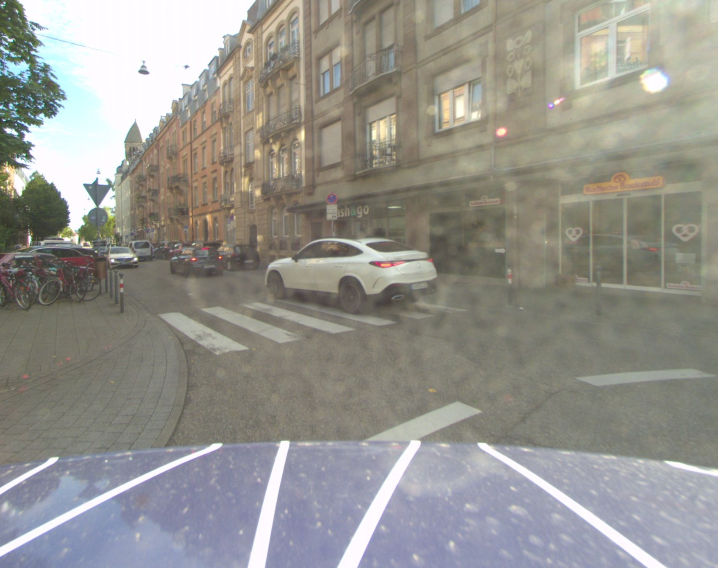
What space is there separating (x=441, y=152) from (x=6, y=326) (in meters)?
13.1

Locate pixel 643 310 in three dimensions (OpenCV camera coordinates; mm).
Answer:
(5611, 468, 9223)

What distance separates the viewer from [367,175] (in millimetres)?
15811

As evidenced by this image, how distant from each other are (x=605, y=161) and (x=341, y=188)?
1081 centimetres

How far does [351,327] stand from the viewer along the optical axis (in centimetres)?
762

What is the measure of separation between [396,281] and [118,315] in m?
6.58

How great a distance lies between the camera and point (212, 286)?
14.5 m

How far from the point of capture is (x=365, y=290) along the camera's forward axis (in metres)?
7.76

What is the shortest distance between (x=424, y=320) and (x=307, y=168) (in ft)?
45.2

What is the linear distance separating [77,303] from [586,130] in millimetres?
13849

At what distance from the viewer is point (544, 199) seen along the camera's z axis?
1113 cm

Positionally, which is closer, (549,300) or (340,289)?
(340,289)

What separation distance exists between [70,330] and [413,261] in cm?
684

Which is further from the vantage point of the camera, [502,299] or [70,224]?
[70,224]

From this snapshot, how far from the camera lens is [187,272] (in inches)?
647

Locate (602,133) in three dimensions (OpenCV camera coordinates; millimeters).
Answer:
(5583, -3581, 10081)

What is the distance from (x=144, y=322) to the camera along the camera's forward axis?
26.1 ft

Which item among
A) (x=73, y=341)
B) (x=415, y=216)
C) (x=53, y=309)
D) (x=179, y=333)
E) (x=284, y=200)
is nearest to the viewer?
(x=73, y=341)

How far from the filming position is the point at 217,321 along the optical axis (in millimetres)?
8142

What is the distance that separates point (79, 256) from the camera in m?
13.3

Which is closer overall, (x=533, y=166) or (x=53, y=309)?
(x=53, y=309)

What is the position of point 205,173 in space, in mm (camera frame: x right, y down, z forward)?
(-14318, -10191, 33130)

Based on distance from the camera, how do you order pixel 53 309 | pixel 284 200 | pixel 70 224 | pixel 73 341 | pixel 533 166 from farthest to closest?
pixel 70 224 → pixel 284 200 → pixel 533 166 → pixel 53 309 → pixel 73 341
